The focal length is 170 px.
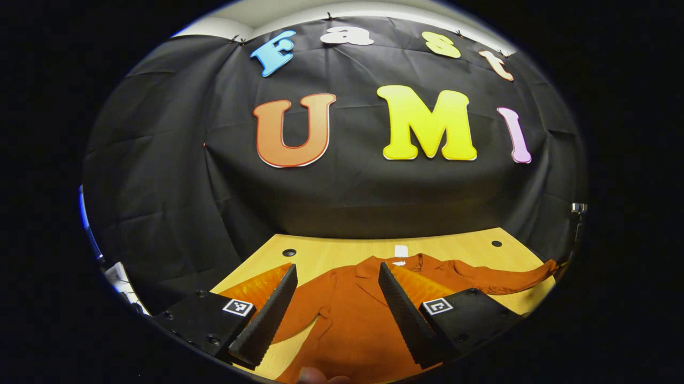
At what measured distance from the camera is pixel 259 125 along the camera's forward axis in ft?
1.824

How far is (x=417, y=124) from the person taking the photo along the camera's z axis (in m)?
0.464

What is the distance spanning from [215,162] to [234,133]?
0.571 ft

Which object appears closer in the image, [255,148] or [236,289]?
[236,289]

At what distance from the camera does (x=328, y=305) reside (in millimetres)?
324

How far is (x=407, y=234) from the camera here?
62.2 centimetres

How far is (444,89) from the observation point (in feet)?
1.356

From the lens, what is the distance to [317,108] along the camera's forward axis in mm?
524

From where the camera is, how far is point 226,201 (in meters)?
0.650

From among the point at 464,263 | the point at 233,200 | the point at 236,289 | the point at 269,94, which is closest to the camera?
the point at 236,289

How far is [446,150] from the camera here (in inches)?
18.10

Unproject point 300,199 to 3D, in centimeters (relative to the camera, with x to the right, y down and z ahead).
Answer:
(-15.0, 2.1, 60.4)

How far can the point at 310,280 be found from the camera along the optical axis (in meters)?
0.432

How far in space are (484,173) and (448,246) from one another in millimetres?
338

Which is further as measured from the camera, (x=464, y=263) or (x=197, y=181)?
(x=197, y=181)

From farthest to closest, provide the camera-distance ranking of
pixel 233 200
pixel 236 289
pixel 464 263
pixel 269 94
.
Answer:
pixel 233 200 → pixel 269 94 → pixel 464 263 → pixel 236 289

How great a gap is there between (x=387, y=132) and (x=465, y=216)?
18.55 inches

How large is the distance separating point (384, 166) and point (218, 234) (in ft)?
2.489

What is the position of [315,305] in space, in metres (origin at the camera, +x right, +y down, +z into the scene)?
(-0.062, 0.300, 0.321)

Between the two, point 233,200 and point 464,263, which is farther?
point 233,200

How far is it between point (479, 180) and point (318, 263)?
65.0cm

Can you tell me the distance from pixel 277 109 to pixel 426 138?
54.5 cm

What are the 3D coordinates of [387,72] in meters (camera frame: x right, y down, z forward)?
(0.163, -0.499, 0.446)
